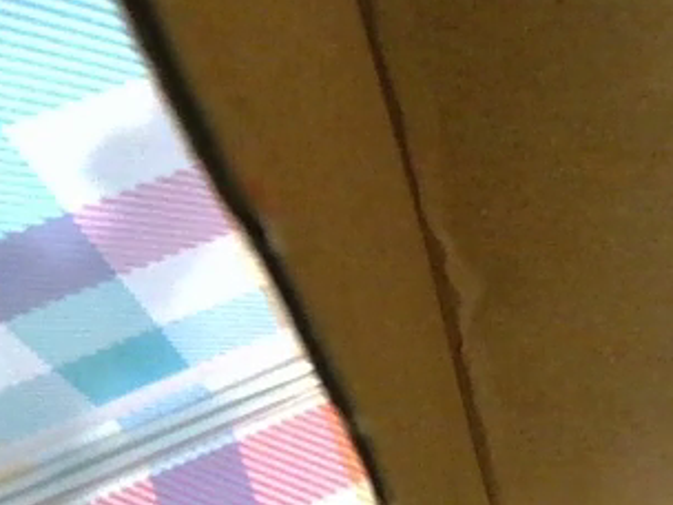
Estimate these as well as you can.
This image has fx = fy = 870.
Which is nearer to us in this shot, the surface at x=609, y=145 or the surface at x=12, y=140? surface at x=609, y=145
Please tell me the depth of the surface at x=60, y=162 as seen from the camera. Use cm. 54.0
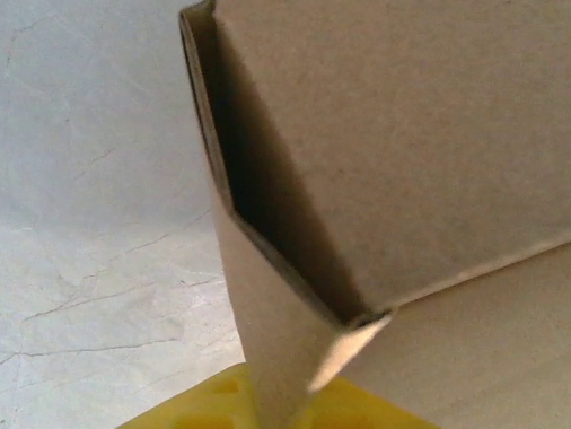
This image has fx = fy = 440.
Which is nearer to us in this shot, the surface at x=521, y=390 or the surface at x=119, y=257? surface at x=119, y=257
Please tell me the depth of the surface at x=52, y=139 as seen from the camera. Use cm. 13.7
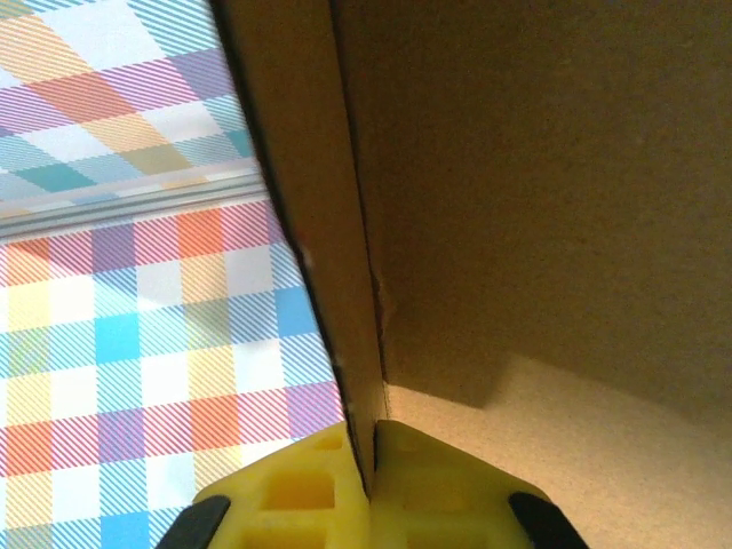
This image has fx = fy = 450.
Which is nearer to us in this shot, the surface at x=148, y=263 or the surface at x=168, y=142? surface at x=168, y=142
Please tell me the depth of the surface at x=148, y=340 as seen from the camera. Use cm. 82.4
